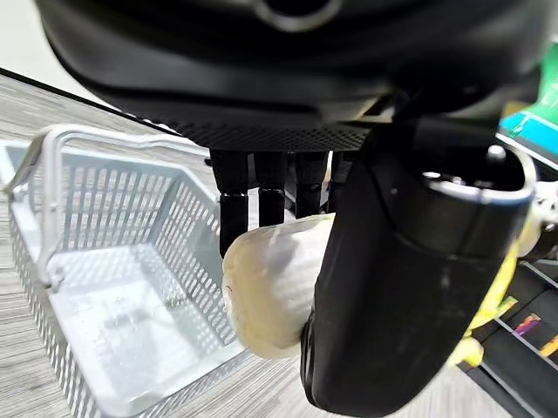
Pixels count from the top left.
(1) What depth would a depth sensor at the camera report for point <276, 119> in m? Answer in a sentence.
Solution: The camera's distance to point <276, 119> comes out to 0.064 m.
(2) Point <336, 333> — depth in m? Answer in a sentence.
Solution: From the viewpoint of this photo, point <336, 333> is 0.077 m away.
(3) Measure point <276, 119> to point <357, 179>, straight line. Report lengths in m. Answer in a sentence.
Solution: Point <276, 119> and point <357, 179> are 0.025 m apart.
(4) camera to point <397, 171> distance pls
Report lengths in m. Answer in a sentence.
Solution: By my estimate, point <397, 171> is 0.055 m from the camera.
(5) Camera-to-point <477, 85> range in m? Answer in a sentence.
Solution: Point <477, 85> has a depth from the camera of 0.051 m.
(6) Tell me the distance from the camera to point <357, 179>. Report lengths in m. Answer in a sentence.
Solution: Measured from the camera, point <357, 179> is 0.065 m away.
